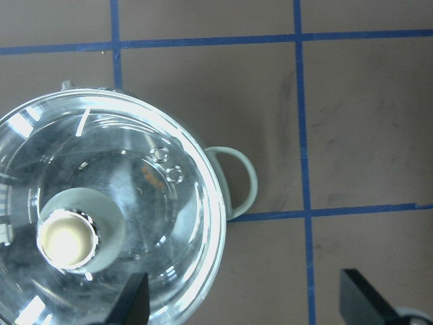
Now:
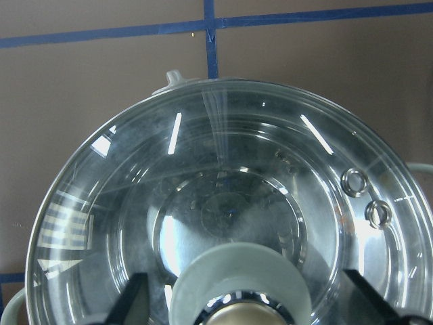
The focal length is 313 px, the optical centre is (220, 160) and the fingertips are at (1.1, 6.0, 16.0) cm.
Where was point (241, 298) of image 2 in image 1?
[74, 212]
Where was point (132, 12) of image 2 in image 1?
[56, 34]
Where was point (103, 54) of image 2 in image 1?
[33, 65]
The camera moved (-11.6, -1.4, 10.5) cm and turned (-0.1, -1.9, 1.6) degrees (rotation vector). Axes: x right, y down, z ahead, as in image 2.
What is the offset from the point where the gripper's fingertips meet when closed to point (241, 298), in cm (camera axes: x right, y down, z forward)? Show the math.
Same point in image 1: (74, 212)
Lens distortion: small
With the camera's turn undone = (74, 212) rotated by (0.1, 1.9, -1.6) degrees = (88, 215)
Disparity in x = 88 - 241 = -153 px
Pixels from centre = 88 - 220 = -132 px
Depth = (focal length × move right - pixels from centre × move ahead) / disparity = (313 × (-11.6) - (-132) × 10.5) / (-153) = (-3630.8 - (-1386)) / (-153) = -2244.8 / (-153) = 14.7 cm
Right of the camera = (x - centre x) × depth / focal length = (241 - 220) × 14.7 / 313 = 1.0 cm
Down from the camera = (y - centre y) × depth / focal length = (298 - 160) × 14.7 / 313 = 6.5 cm
Offset = (right, down, depth) - fingertips = (1.0, 6.5, 14.7) - (1.1, 6.0, 16.0) = (-0.1, 0.5, -1.3) cm
Would closing now pinch that exact spot? yes
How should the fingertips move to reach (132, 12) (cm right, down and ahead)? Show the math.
Same point in image 1: (56, 34)
Lens distortion: small
With the camera's turn undone = (56, 34) rotated by (0.1, 1.9, -1.6) degrees = (66, 40)
Disparity in x = 66 - 132 = -66 px
Pixels from centre = 66 - 220 = -154 px
Depth = (focal length × move right - pixels from centre × move ahead) / disparity = (313 × (-11.6) - (-154) × 10.5) / (-66) = (-3630.8 - (-1617)) / (-66) = -2013.8 / (-66) = 30.5 cm
Right of the camera = (x - centre x) × depth / focal length = (132 - 220) × 30.5 / 313 = -8.6 cm
Down from the camera = (y - centre y) × depth / focal length = (12 - 160) × 30.5 / 313 = -14.4 cm
Offset = (right, down, depth) - fingertips = (-8.6, -14.4, 30.5) - (1.1, 6.0, 16.0) = (-9.7, -20.4, 14.5) cm
Would closing now pinch that exact spot? no
